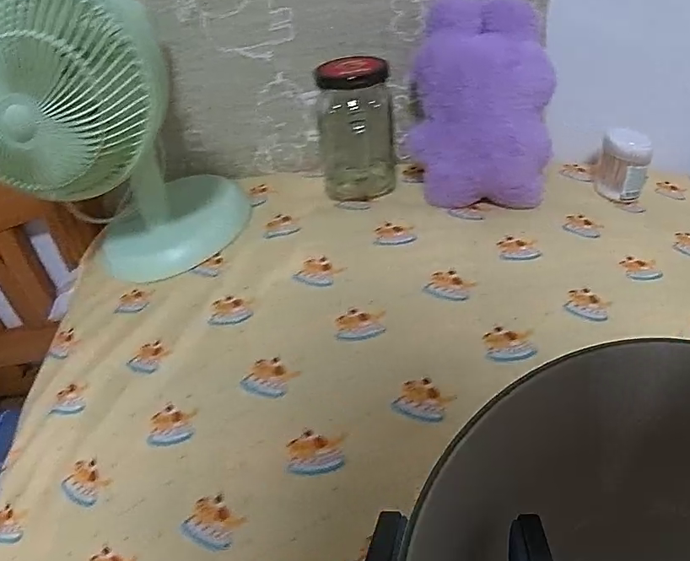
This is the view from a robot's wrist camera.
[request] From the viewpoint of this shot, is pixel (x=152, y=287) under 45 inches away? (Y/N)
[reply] Y
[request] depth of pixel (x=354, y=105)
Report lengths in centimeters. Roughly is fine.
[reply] 47 centimeters
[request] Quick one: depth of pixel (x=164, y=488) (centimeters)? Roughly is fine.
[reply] 32 centimeters
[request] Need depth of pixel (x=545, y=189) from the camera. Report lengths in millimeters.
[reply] 529 millimeters
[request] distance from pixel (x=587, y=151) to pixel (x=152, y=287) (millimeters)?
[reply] 507 millimeters
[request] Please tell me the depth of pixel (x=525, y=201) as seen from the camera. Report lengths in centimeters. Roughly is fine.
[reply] 49 centimeters
